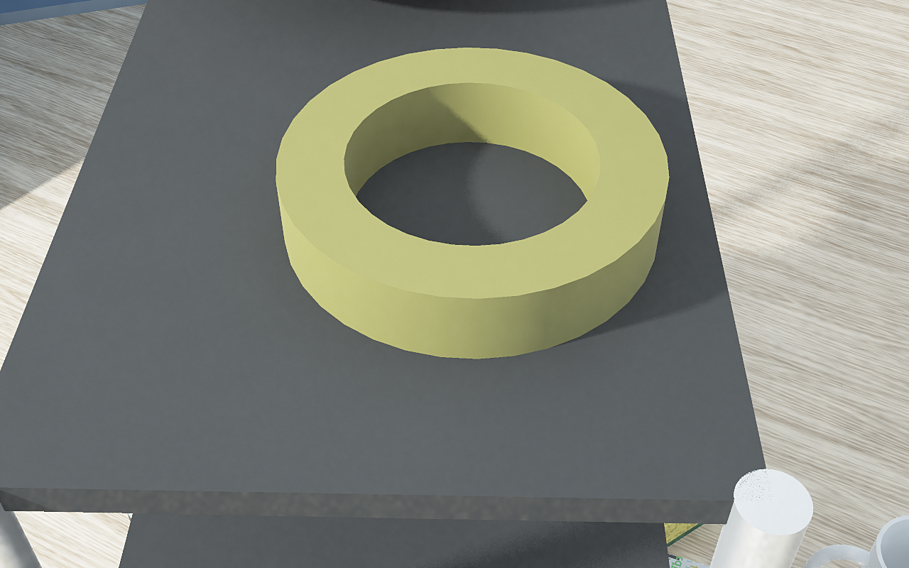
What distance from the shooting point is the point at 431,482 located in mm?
278

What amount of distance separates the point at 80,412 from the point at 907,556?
686mm

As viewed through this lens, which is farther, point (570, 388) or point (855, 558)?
point (855, 558)

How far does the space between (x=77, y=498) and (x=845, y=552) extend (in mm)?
628

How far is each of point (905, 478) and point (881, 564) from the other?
0.668 ft

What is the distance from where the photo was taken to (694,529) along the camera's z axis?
891 mm

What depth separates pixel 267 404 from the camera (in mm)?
295

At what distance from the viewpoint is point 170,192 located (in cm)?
35.5

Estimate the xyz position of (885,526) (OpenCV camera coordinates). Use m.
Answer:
(0.297, 0.167, 0.768)

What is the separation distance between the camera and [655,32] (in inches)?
16.57

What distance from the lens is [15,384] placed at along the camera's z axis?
0.983ft

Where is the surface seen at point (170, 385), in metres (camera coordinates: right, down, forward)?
(-0.077, 0.027, 0.300)

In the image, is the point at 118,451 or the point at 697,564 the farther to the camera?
the point at 697,564

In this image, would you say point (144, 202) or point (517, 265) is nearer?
point (517, 265)

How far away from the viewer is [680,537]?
88.4cm

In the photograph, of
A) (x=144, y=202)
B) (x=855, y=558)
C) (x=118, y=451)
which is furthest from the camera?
(x=855, y=558)

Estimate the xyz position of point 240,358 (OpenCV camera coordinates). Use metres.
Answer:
(-0.059, 0.021, 0.306)

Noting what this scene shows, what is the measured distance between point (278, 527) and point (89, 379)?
14.2cm

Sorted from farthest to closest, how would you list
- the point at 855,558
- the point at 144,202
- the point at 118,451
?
the point at 855,558, the point at 144,202, the point at 118,451

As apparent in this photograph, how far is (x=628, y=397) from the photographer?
29.7 centimetres

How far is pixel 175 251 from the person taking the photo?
33.6 cm

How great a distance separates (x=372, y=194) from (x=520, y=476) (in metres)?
0.12

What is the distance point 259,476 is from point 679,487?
105mm
